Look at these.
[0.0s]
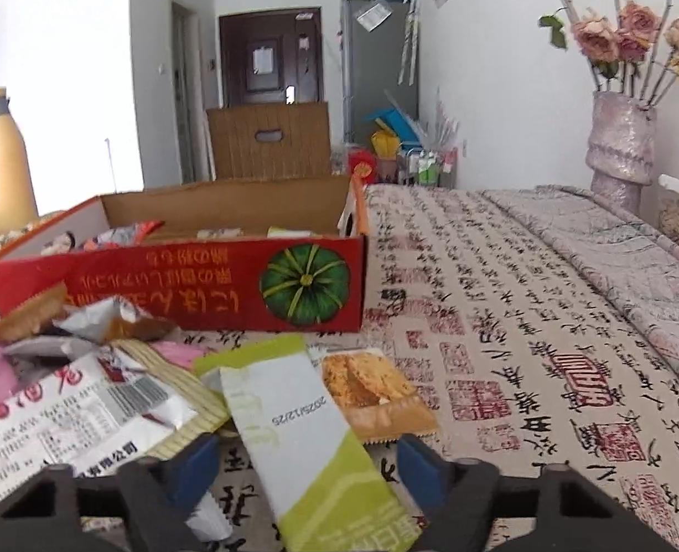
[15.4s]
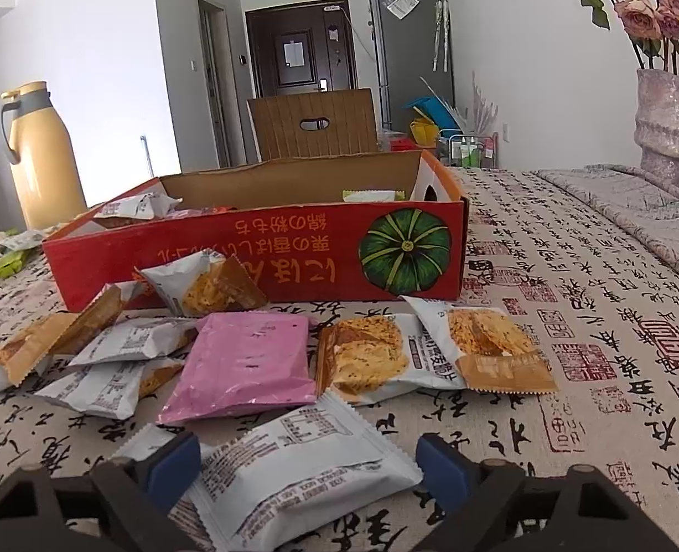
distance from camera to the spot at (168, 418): 0.5 ft
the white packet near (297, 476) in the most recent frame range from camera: 0.4 ft
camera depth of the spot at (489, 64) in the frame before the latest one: 4.8 ft
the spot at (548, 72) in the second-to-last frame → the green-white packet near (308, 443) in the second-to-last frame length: 4.1 ft
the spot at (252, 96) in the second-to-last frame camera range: 14.5 ft
